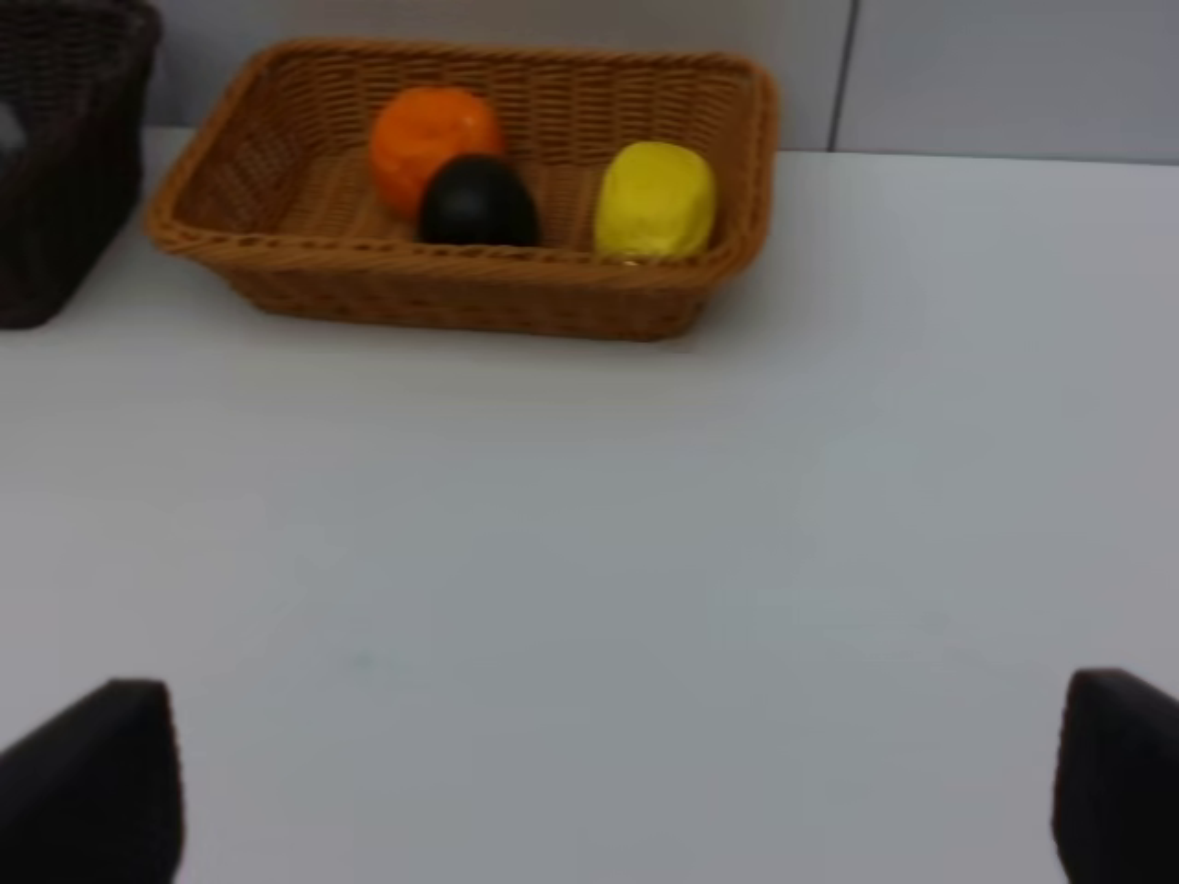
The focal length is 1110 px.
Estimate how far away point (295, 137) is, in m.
0.639
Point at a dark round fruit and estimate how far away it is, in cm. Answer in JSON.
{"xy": [481, 197], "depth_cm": 51.6}
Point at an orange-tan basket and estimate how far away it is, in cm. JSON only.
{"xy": [461, 297], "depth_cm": 52.4}
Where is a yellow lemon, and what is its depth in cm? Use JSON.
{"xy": [654, 197], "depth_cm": 51.2}
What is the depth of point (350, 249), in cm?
50.1
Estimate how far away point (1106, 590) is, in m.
0.441
